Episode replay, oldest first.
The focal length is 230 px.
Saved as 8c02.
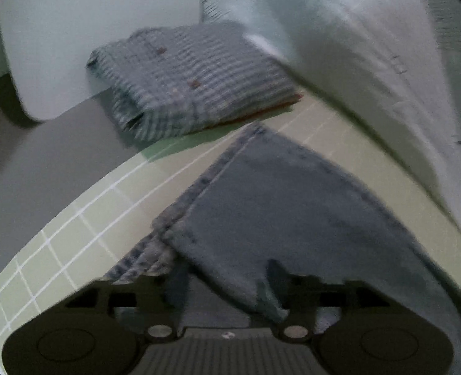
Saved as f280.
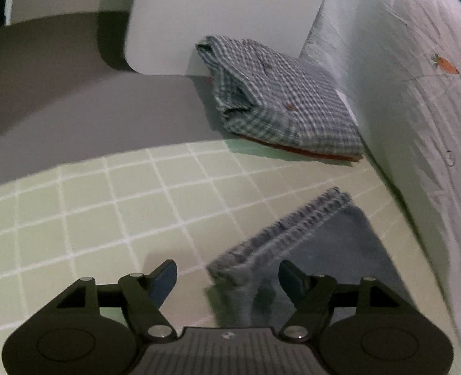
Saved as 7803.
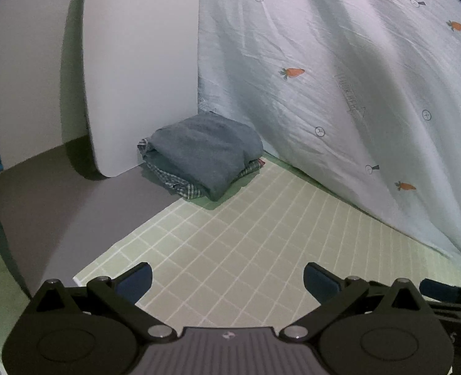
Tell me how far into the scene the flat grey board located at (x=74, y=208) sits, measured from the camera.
18.3 in
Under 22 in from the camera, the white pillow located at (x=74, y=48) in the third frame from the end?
yes
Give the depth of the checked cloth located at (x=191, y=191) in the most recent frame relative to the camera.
20.4 in
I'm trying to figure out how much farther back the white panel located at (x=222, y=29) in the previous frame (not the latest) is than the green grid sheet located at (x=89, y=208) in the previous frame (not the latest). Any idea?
7.0 in
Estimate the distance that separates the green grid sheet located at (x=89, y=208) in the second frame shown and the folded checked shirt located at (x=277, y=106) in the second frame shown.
8.8 in
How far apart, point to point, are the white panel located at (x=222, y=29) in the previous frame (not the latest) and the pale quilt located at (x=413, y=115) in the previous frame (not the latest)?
15.0 in
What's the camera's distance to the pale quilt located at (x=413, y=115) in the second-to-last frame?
12.6 in
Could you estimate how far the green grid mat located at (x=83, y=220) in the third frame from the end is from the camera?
7.8 in
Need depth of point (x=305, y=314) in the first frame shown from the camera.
2.6 in
